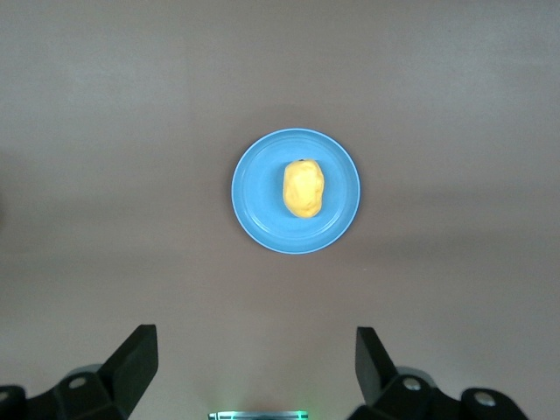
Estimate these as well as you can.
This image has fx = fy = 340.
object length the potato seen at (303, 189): 8.6 cm
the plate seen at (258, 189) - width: 20.0 cm
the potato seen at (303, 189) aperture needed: 5.9 cm
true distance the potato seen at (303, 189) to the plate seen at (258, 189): 8.2 cm
